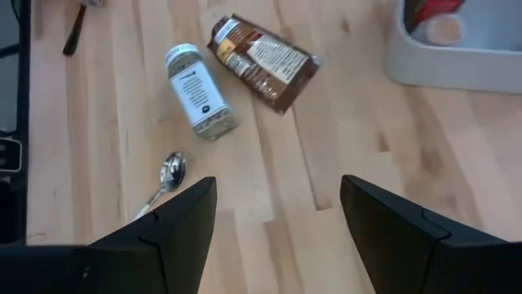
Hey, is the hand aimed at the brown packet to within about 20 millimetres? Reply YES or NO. NO
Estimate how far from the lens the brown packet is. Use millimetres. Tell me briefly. Roughly 310 millimetres from the viewpoint.
